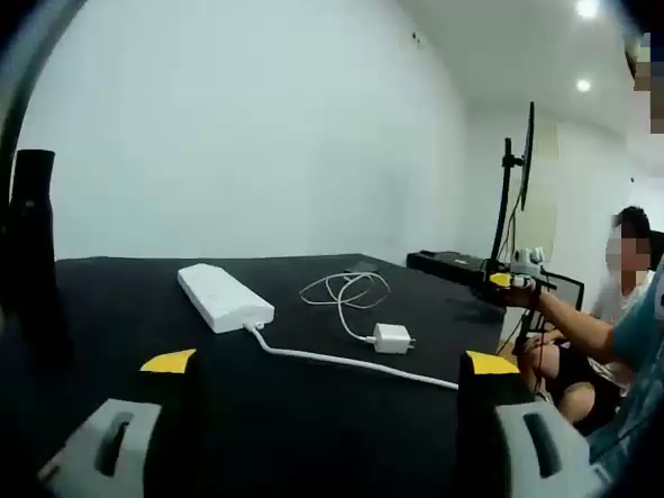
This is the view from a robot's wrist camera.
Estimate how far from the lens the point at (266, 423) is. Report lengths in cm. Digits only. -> 15.7
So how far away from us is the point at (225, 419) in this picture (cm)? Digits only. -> 14.7
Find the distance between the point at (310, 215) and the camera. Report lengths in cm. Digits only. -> 86.2
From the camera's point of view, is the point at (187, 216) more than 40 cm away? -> yes
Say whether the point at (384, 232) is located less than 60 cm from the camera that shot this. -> no
